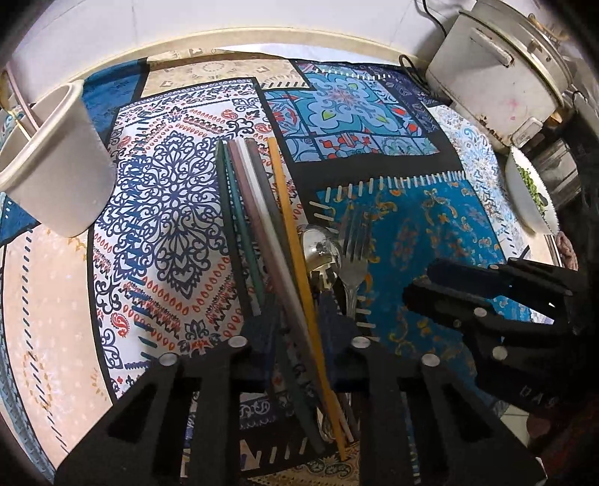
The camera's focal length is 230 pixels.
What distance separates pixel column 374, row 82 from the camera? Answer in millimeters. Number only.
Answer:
282
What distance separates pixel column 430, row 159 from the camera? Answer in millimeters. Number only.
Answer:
226
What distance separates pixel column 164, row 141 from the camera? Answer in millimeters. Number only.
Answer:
167
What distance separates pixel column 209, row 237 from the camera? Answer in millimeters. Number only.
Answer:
145
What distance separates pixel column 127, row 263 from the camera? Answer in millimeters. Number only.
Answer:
124
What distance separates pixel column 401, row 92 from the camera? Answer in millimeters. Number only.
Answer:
269
